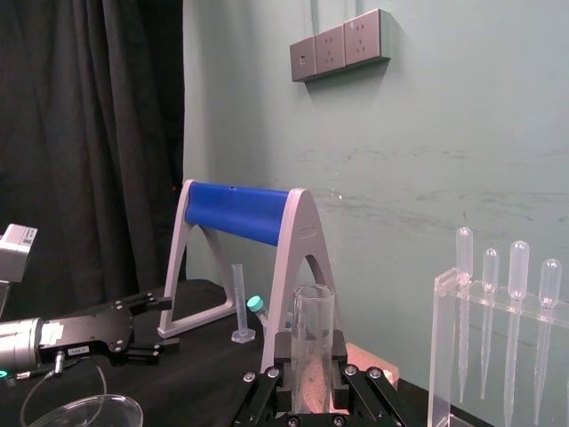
Prompt: What's the camera's distance to the surface at (428, 95)? (Unit: inches) Just the number.
Response: 25.6

Prompt: In terms of distance from the camera, does the surface at (412, 262) exceed the surface at (295, 157)?
Response: No.

Prompt: Out of the surface at (486, 268) and the surface at (143, 273), which is closer in?
Response: surface at (486, 268)

Prompt: Tell me how far into the scene the surface at (124, 165) sits, measured from the camera. (Unit: inches) Just the number.
Response: 36.0

Prompt: Give me the direct distance from the surface at (295, 157) to the surface at (486, 268). (Unit: inches) Just the number.
Response: 26.9

Prompt: Could you tell me how far apart the surface at (215, 60) and the surface at (412, 262) really are? (Unit: inches) Just the number.
Response: 36.1

Prompt: What's the distance between the surface at (143, 273) and the surface at (428, 95)? (Unit: inches) Just the number.
Response: 32.3

